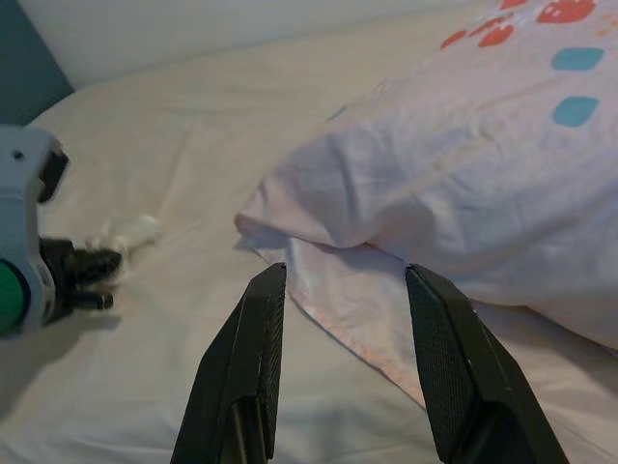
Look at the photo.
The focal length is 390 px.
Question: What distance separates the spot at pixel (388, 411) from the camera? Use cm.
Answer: 23.0 centimeters

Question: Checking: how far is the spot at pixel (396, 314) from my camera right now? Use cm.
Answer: 26.1 centimeters

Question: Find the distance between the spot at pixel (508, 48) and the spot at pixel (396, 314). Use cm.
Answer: 19.4 centimeters

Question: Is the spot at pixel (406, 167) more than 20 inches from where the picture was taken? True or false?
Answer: false

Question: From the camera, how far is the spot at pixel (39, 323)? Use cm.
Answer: 24.9 centimeters

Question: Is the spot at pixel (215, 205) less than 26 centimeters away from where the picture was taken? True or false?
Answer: false

